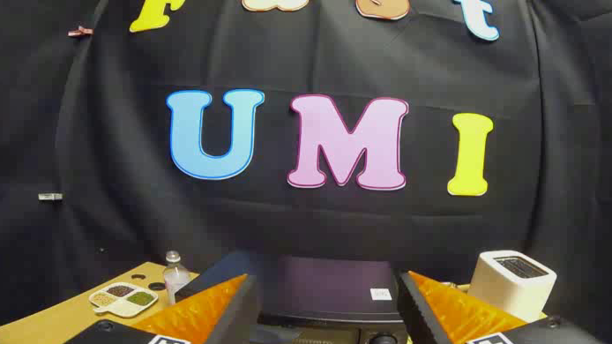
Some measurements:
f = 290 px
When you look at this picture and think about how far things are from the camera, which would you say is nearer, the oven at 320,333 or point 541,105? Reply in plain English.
Depth-wise, of the oven at 320,333 and point 541,105, the nearer is the oven at 320,333.
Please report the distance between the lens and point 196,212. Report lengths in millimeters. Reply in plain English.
The z-distance from the camera to point 196,212 is 856 millimeters.
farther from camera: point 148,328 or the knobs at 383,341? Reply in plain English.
Out of point 148,328 and the knobs at 383,341, the one further from the camera is the knobs at 383,341.
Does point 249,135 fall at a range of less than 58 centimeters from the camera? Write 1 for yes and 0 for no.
0
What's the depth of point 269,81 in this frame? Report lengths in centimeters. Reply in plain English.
The camera is separated from point 269,81 by 85.8 centimeters.
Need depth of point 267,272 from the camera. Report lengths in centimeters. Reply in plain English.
Point 267,272 lies at roughly 44.5 centimeters from the camera.
